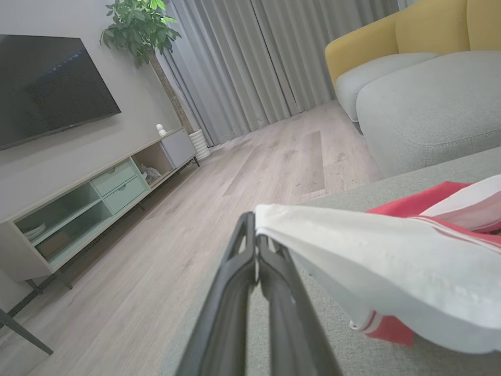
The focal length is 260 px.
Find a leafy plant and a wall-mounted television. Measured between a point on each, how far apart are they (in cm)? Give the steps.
Leafy plant: at (141, 34), depth ≈ 267.3 cm
Wall-mounted television: at (22, 81), depth ≈ 166.0 cm
Offset across the image ≈ 102.7 cm
Depth offset = 267.3 - 166.0 = 101.3 cm
Total distance = √(offset across the image² + depth offset²) = √(102.7² + 101.3²) = 144.3 cm
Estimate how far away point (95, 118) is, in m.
2.16
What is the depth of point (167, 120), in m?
3.24
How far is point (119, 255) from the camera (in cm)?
161.7
